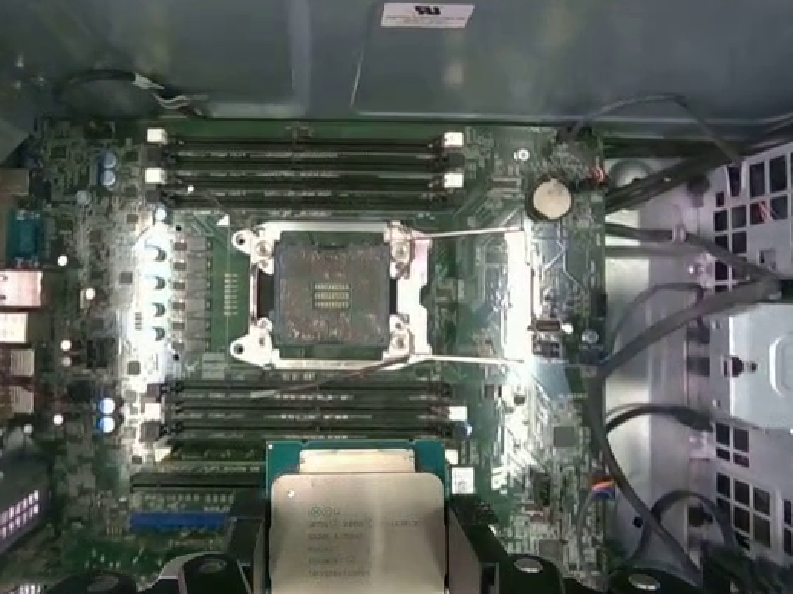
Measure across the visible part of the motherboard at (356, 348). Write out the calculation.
Real size ≈ 30.1 cm
Edges: (7, 353), (601, 345)
Apparent size = √((601 - 7)² + (353 - 345)²) = 594 px
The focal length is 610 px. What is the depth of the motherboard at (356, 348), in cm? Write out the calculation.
Distance = focal length × real size / apparent size = 610 × 30.1 / 594 = 30.9 cm
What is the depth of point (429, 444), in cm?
15.4
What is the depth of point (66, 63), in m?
0.251
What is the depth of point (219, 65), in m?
0.254
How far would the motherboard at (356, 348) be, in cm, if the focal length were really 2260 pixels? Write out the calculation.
Distance = focal length × real size / apparent size = 2260 × 30.1 / 594 = 114.5 cm
